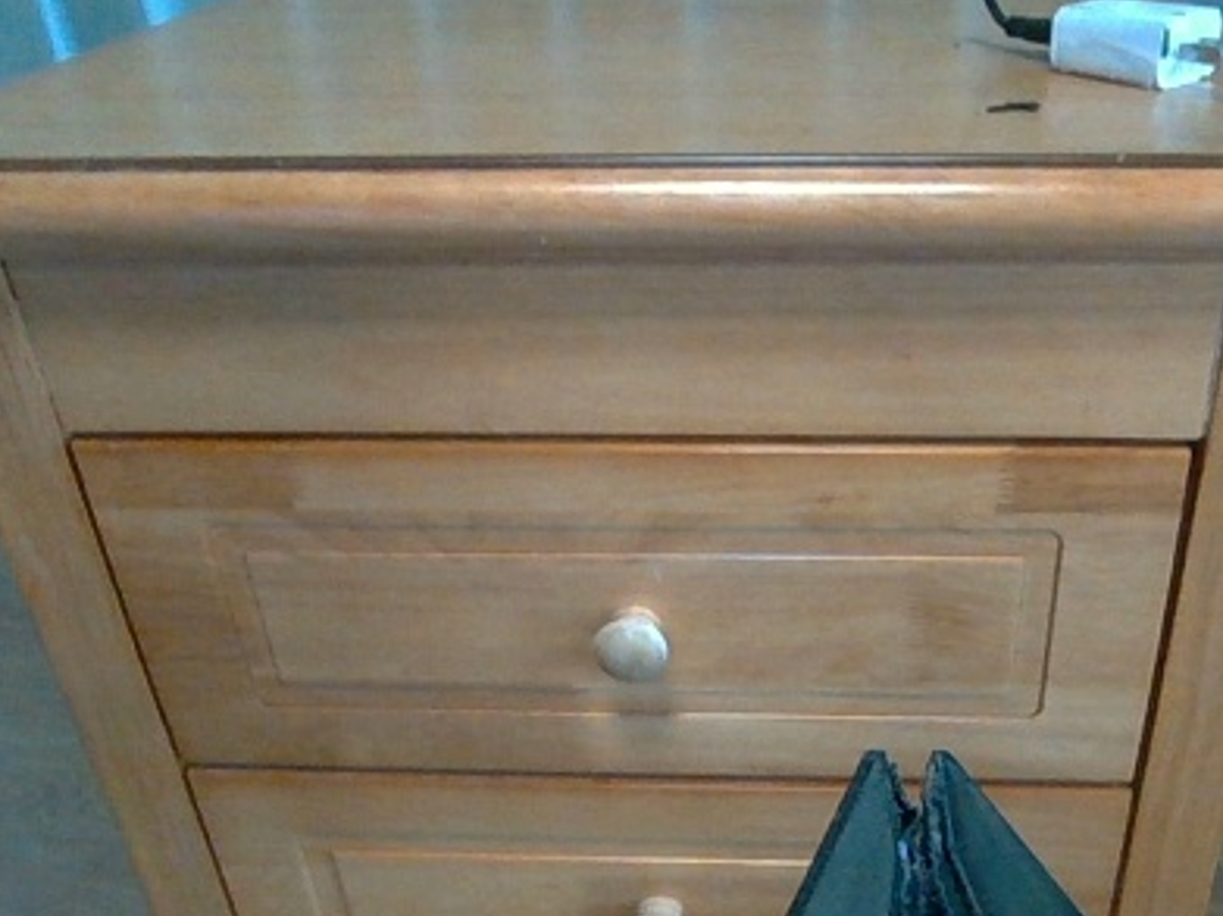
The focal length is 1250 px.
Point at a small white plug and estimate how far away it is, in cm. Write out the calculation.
Position in the image: (1136, 42)
Opposite edges: (1051, 33), (1218, 52)
Span in the image = sqrt((1218 - 1051)**2 + (52 - 33)**2) = 168 px
True span ~ 5.7 cm
Depth = focal length * true span / span in the image = 1250 * 5.7 / 168 = 42.4 cm
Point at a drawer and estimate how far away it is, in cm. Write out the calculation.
Position in the image: (351, 604)
Opposite edges: (125, 606), (1160, 614)
Span in the image = sqrt((1160 - 125)**2 + (614 - 606)**2) = 1035 px
True span ~ 36.6 cm
Depth = focal length * true span / span in the image = 1250 * 36.6 / 1035 = 44.2 cm
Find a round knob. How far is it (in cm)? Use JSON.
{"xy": [630, 645], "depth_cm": 42.5}
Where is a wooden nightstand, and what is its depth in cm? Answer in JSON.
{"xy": [539, 411], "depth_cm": 39.8}
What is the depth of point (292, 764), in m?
0.482
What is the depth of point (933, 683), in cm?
44.8
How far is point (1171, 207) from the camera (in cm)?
34.2
